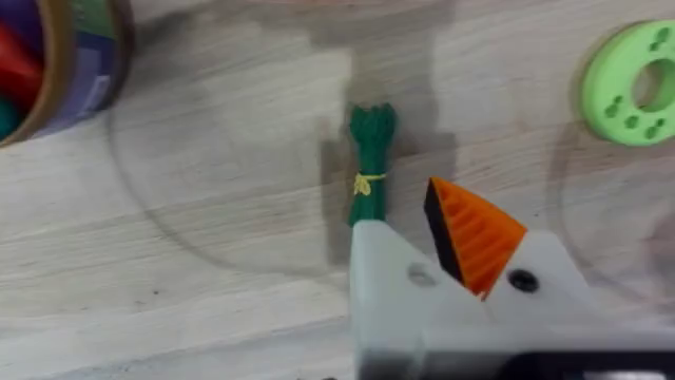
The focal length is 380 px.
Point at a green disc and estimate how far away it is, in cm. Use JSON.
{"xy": [631, 125], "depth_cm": 30.2}
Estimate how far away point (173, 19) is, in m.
0.297
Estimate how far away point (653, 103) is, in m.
0.301
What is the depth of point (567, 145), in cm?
32.4
